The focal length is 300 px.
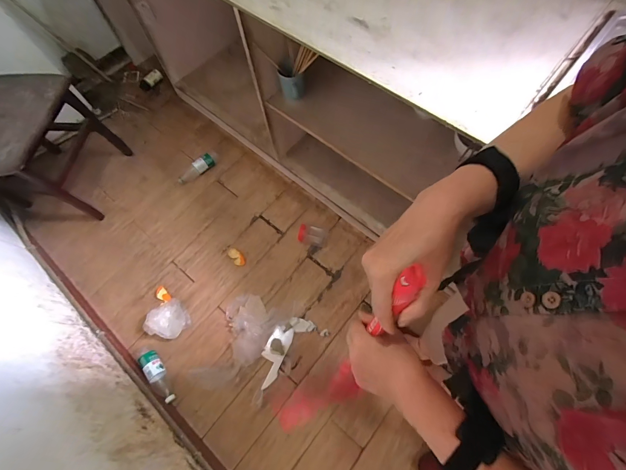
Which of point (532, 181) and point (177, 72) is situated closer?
point (532, 181)

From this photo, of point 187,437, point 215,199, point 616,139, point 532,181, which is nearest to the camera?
point 616,139

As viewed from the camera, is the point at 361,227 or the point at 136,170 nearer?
the point at 361,227

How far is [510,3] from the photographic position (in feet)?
2.254

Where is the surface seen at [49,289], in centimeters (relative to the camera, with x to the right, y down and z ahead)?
(-99.5, 20.5, 113.1)

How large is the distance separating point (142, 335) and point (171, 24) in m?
1.361

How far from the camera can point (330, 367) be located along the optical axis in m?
1.116

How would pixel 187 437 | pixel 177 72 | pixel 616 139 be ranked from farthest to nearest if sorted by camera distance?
pixel 177 72 → pixel 187 437 → pixel 616 139

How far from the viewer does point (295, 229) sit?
1348mm

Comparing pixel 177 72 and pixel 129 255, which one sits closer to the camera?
pixel 129 255

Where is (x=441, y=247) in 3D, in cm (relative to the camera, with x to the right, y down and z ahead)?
(11.9, 1.2, 27.7)

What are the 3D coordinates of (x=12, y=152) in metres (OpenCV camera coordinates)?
(-0.983, -0.268, 0.981)

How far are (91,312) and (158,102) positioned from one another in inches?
46.39

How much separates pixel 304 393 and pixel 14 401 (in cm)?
78.6

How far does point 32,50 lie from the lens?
1.317 metres

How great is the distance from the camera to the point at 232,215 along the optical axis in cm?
140.5

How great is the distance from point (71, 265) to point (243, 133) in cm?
96.7

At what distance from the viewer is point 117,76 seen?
1.736m

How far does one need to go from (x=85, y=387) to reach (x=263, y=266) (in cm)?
67.4

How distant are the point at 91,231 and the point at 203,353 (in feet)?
2.592

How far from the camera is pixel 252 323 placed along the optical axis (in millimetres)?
1156

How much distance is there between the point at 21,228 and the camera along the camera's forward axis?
135.8 cm

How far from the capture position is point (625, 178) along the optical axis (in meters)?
0.184
